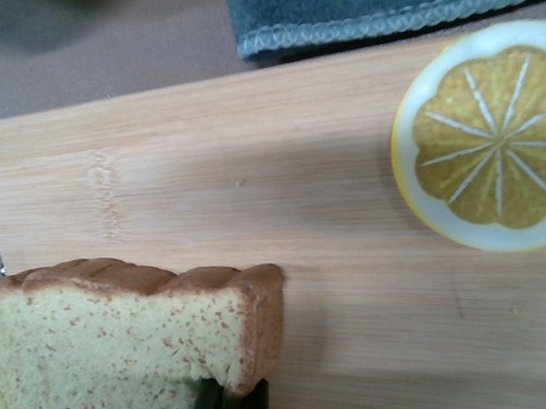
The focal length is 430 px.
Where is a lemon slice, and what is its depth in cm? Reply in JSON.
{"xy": [502, 139], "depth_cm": 11.1}
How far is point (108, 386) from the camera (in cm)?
16.7
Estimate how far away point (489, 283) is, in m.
0.125
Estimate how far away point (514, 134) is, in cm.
11.0
